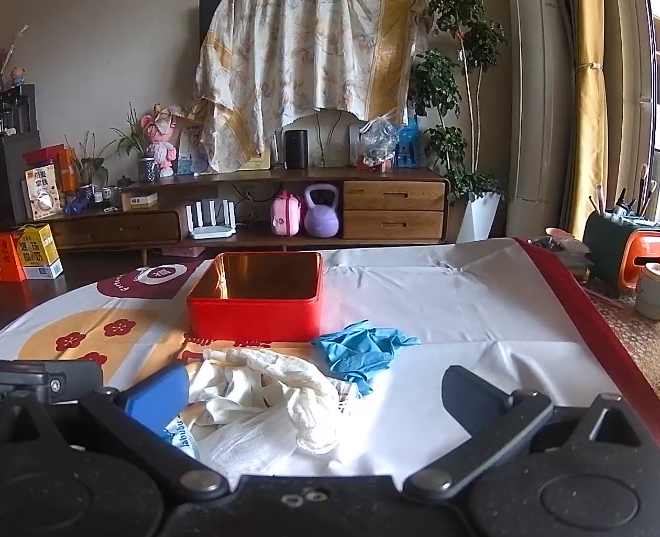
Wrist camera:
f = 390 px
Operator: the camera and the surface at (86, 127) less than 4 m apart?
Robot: Yes.
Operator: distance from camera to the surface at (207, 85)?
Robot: 1.79 m.
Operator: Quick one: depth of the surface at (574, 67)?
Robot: 1.43 m.
